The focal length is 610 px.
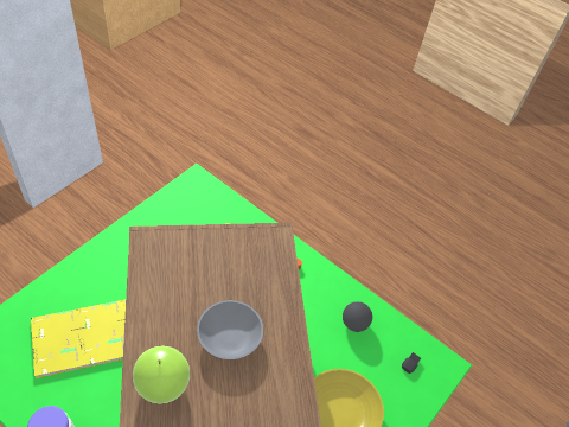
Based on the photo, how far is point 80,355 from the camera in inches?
42.00

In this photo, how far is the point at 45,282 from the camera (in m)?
1.164

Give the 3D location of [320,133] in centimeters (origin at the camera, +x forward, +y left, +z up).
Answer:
(262.4, -15.5, 34.2)

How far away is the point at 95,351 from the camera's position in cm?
107.4

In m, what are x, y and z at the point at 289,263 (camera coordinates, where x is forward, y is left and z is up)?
(1.011, -0.009, -0.085)

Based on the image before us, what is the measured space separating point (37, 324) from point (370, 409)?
2.037 feet

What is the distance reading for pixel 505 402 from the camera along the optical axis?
6.325 feet

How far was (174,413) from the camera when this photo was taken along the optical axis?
0.834 metres

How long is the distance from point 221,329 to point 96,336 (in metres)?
0.305

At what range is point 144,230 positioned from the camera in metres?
1.024

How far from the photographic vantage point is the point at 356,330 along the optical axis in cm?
113.5

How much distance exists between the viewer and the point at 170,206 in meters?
1.310

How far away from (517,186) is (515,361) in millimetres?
819

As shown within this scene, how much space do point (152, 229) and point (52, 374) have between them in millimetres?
314
